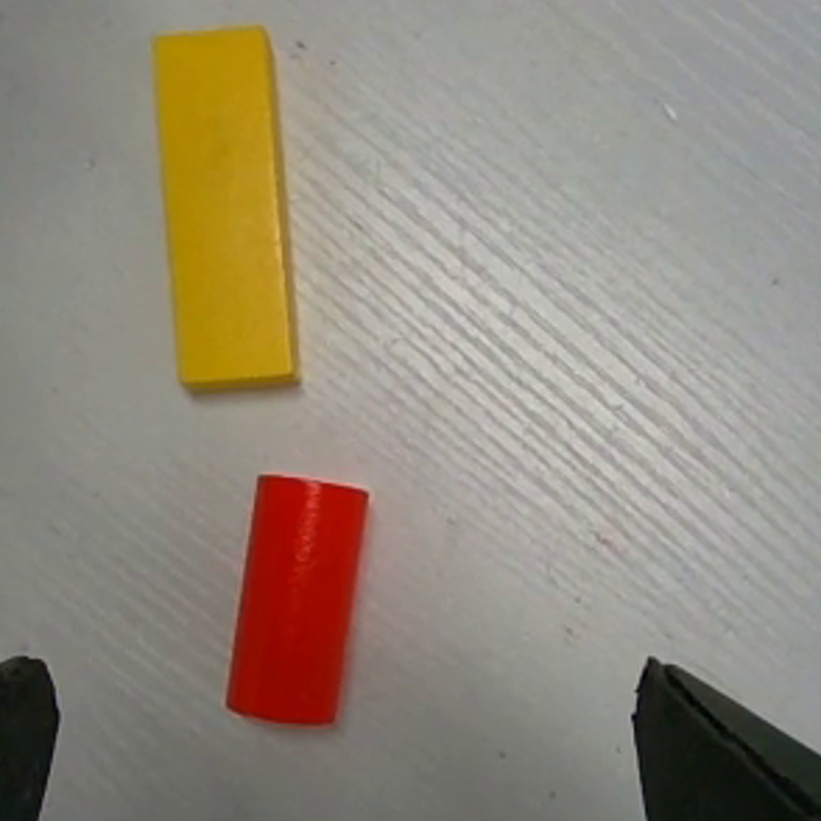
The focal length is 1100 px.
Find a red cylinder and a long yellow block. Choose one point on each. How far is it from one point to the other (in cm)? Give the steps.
Red cylinder: pixel (297, 593), depth: about 22.6 cm
Long yellow block: pixel (210, 76), depth: about 23.2 cm
Offset in the image plane: about 11.2 cm
Depth offset = 23.2 - 22.6 = 0.6 cm
Distance = sqrt(offset in the image plane^2 + depth offset^2) = sqrt(11.2^2 + 0.6^2) = 11.2 cm
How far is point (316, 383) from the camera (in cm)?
24.4
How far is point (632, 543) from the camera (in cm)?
24.1
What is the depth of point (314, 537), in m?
0.23
